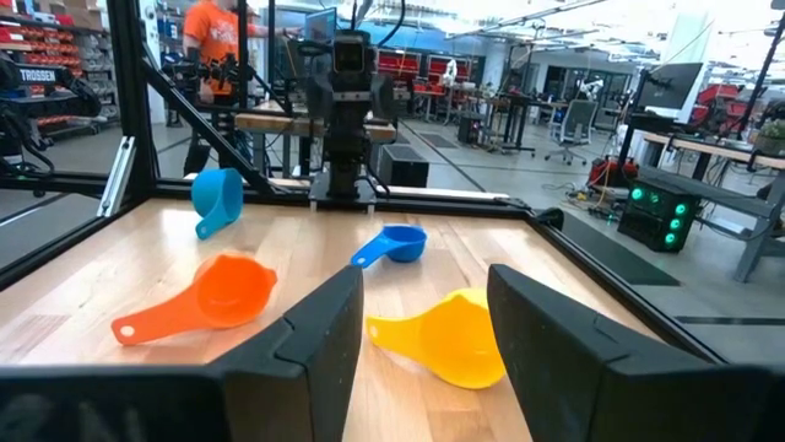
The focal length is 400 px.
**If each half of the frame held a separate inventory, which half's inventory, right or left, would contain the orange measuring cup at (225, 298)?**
left

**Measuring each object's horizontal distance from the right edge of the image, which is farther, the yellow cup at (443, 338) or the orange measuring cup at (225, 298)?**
the orange measuring cup

